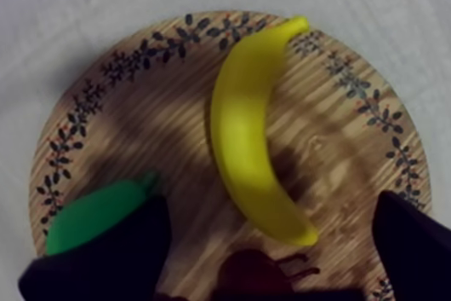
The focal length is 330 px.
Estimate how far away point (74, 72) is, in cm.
20.7
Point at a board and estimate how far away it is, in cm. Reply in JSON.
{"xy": [347, 151], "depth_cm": 24.5}
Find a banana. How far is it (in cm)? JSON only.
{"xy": [246, 142], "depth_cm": 19.8}
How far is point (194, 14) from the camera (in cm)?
21.1
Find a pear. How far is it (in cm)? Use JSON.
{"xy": [96, 220], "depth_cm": 17.7}
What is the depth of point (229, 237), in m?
0.241
